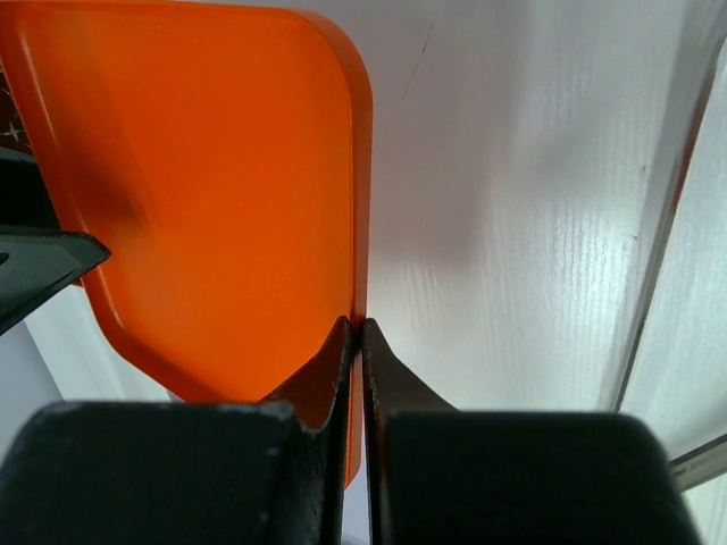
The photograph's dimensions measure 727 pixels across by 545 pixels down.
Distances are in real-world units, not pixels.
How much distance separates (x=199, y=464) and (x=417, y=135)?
0.21m

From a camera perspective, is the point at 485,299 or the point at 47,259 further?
the point at 485,299

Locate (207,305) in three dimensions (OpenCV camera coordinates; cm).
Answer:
(-7.3, 1.6, 20.5)

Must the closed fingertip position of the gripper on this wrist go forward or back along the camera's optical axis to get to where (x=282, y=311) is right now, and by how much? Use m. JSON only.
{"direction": "forward", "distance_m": 0.025}

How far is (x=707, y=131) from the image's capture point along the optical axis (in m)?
0.16

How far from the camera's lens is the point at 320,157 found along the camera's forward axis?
132 millimetres

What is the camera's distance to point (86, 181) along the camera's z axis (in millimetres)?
215

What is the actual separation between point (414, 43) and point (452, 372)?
0.18 meters

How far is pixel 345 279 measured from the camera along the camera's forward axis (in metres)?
0.15

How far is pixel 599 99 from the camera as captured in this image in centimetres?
17.7

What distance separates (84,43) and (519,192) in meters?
0.19

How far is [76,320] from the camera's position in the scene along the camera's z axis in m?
0.60

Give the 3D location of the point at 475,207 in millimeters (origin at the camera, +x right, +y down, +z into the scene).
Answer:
(55, -33, 224)

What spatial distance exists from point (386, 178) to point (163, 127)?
0.12 meters

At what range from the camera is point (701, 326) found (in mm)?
189

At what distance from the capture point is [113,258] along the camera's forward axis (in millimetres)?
236

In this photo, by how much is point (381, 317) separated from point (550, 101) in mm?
159

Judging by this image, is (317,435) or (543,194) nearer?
(317,435)

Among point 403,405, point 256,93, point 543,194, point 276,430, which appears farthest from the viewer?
point 543,194

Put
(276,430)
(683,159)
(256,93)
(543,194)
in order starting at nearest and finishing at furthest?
(276,430) → (256,93) → (683,159) → (543,194)

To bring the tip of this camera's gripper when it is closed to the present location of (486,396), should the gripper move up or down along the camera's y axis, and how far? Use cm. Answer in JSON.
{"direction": "down", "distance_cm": 5.7}

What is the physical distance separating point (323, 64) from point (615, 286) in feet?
0.54

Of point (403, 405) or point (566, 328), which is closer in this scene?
point (403, 405)

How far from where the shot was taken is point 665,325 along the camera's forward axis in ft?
0.65

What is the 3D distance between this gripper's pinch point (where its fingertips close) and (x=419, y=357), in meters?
0.14

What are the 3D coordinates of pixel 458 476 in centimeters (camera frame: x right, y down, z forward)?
(0.7, 1.4, 3.1)

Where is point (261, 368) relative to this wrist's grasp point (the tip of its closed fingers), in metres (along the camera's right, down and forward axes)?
(-0.044, 0.026, 0.051)
